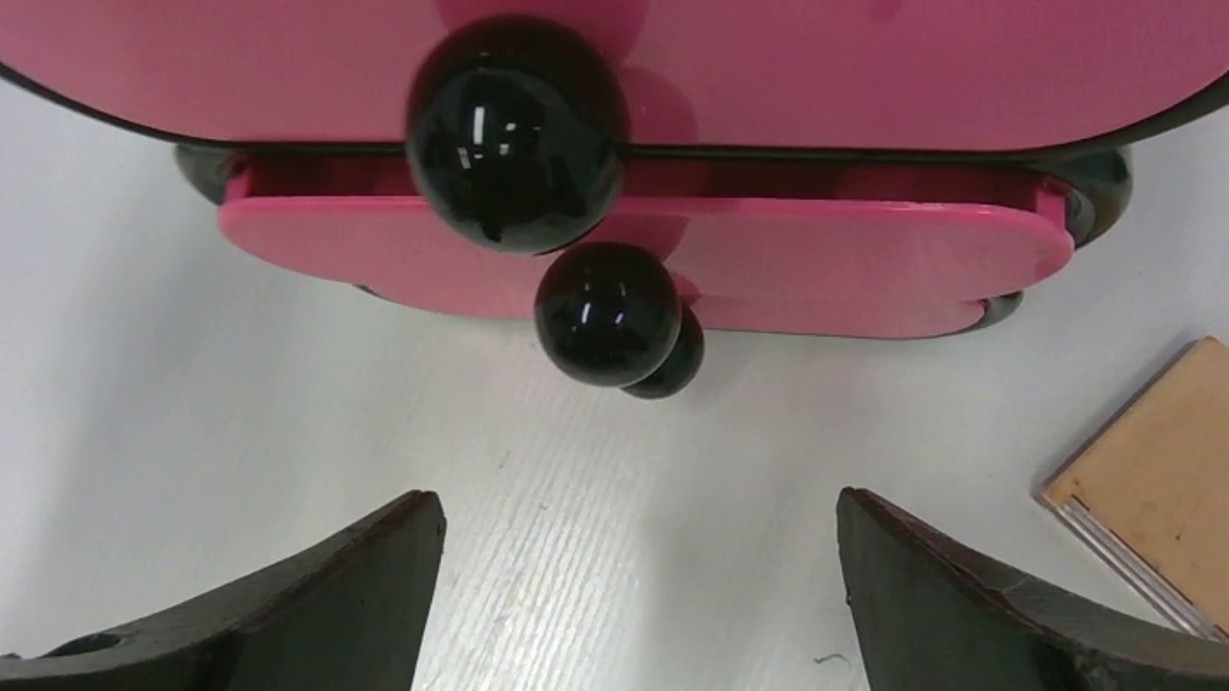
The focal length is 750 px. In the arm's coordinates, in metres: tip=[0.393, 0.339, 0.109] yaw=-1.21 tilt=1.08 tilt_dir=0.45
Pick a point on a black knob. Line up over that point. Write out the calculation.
Black knob: pixel (514, 113)
Going straight down, the gripper lands at: (682, 526)
Gap right in the image ≈ -0.002 m
Gap up in the image ≈ 0.042 m
Image right, in the arm's axes = (cos(yaw), sin(yaw)) = (cos(-1.21), sin(-1.21)) = (0.353, -0.936)
Image up, in the arm's axes = (-sin(yaw), cos(yaw)) = (0.936, 0.353)
Move = gap right · image right + gap up · image up = -0.002 · (0.353, -0.936) + 0.042 · (0.936, 0.353) = (0.039, 0.017) m
Target = tip + move = (0.393, 0.339) + (0.039, 0.017) = (0.432, 0.356) m
Length of the move = √(0.039² + 0.017²) = 0.043 m
Already lined up (within 0.02 m)? 0.043 ≥ 0.02, so no
